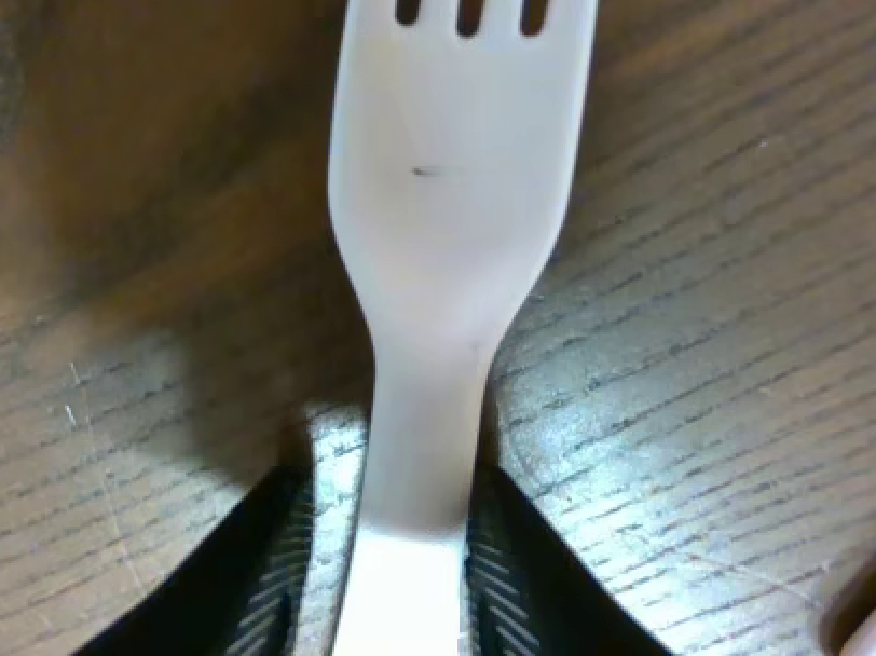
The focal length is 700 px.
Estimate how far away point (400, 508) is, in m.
0.09
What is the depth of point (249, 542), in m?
0.07
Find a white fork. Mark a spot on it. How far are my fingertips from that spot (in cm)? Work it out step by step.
Where the fingertips would meet: pixel (382, 521), depth ≈ 9.5 cm
White fork: pixel (460, 106), depth ≈ 7.4 cm
Ahead = object depth - fingertip depth = 7.4 - 9.5 = -2.1 cm
Right of the fingertips ≈ 0.8 cm
Down from the fingertips ≈ -5.1 cm
Total distance = √(ahead² + right² + down²) = √((-2.1)² + 0.8² + (-5.1)²) = 5.6 cm
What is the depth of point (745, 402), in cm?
9.0
